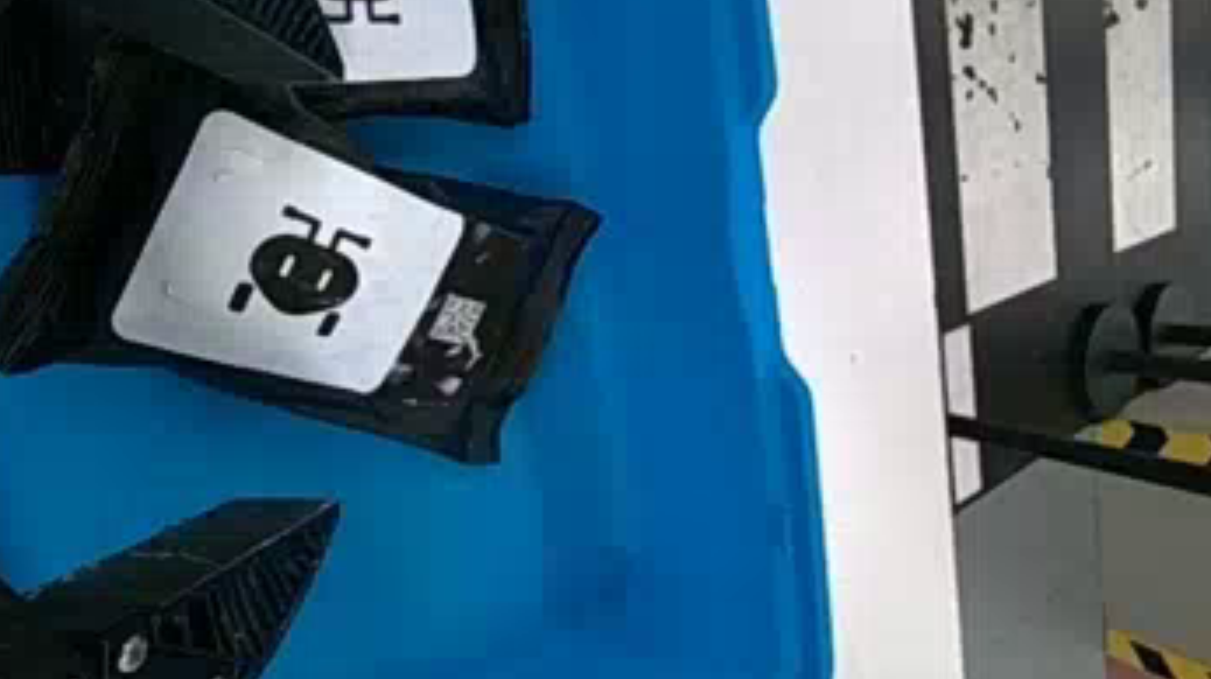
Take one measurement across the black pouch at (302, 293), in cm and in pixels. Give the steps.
Actual span ≈ 12.8 cm
Edge pixels: (54, 196), (527, 381)
Span in the image = √((527 - 54)² + (381 - 196)²) = 508 px
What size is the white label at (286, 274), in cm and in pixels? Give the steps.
Actual span ≈ 6.4 cm
Edge pixels: (162, 217), (410, 331)
Span in the image = √((410 - 162)² + (331 - 217)²) = 273 px
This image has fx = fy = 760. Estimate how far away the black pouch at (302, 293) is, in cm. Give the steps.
Distance from the camera = focal length × actual span / span in the image = 760 × 12.8 / 508 = 19.1 cm
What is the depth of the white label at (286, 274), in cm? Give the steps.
Distance from the camera = focal length × actual span / span in the image = 760 × 6.4 / 273 = 17.8 cm
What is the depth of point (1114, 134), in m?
2.094
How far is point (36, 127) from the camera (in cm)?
17.7
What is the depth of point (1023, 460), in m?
1.913
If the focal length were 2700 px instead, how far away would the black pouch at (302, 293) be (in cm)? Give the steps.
Distance from the camera = focal length × actual span / span in the image = 2700 × 12.8 / 508 = 68.0 cm
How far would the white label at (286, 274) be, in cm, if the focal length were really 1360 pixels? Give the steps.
Distance from the camera = focal length × actual span / span in the image = 1360 × 6.4 / 273 = 31.9 cm
